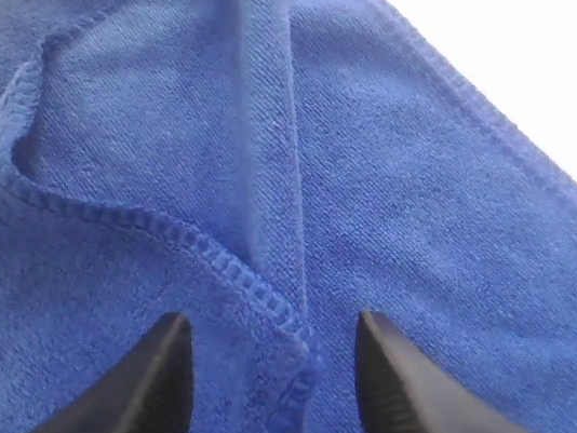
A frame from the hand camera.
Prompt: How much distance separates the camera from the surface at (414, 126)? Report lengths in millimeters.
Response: It's roughly 175 millimeters from the lens.

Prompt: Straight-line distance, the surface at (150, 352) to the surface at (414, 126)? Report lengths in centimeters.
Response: Around 11.4 centimeters, point to point.

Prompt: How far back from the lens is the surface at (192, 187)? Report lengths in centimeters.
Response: Maybe 16.0 centimeters.

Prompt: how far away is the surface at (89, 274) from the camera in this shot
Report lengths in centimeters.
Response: Looks like 15.0 centimeters.

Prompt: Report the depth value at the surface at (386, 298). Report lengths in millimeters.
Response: 157 millimeters or so.

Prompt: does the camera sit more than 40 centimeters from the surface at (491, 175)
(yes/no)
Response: No.

